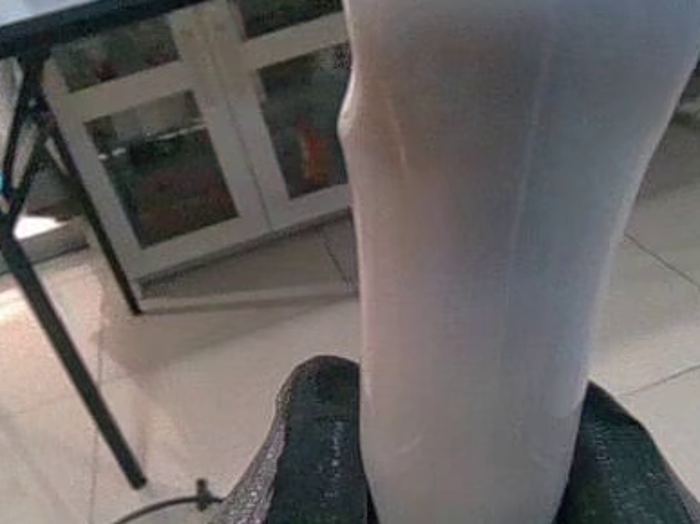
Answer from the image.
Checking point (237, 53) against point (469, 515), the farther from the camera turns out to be point (237, 53).
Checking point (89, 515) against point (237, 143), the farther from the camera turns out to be point (237, 143).
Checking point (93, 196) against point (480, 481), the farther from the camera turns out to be point (93, 196).
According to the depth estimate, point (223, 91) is 137 centimeters from the camera.
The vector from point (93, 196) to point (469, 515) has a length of 139 centimeters.
